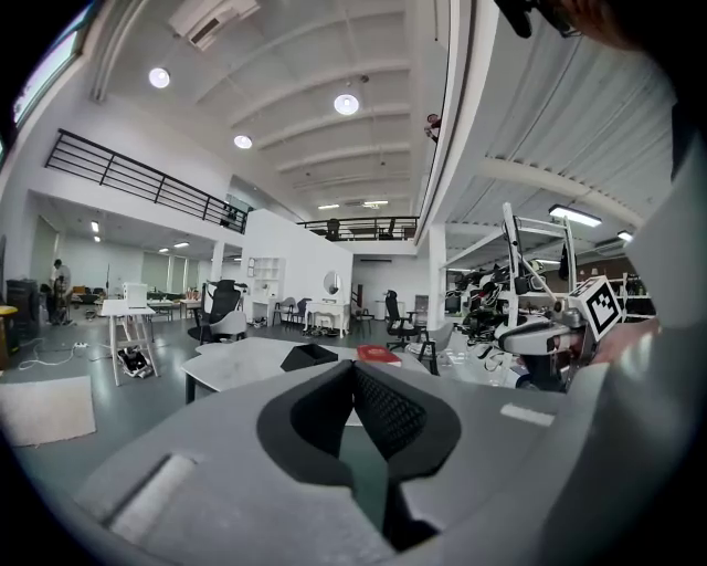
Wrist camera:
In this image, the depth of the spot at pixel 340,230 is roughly 6.34 m.
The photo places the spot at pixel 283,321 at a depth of 4.62 m.
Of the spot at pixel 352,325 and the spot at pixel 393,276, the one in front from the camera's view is the spot at pixel 352,325.
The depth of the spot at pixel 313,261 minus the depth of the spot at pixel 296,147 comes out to -0.79 m.
